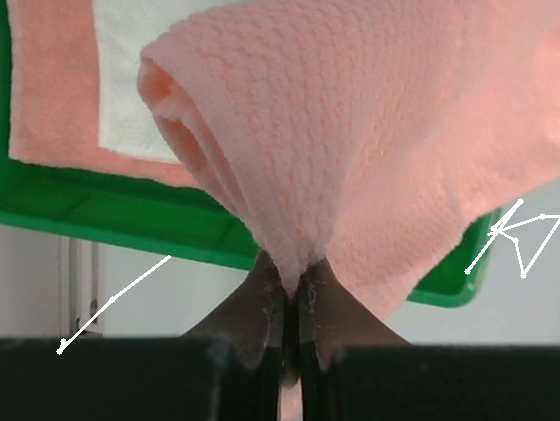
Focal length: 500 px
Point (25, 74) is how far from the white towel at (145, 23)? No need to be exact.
14 centimetres
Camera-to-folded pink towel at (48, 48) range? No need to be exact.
36 centimetres
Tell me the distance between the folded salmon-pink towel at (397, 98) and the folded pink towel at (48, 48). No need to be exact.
31 centimetres
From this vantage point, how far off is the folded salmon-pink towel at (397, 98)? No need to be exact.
15 centimetres
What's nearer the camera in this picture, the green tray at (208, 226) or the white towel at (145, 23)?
the white towel
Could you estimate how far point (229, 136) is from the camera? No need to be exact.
11 centimetres
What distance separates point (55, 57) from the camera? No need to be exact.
37 centimetres
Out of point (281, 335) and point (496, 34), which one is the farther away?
point (496, 34)
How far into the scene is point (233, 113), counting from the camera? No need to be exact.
11 centimetres
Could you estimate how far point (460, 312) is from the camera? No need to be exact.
40 centimetres
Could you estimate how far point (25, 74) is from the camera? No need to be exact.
37 centimetres
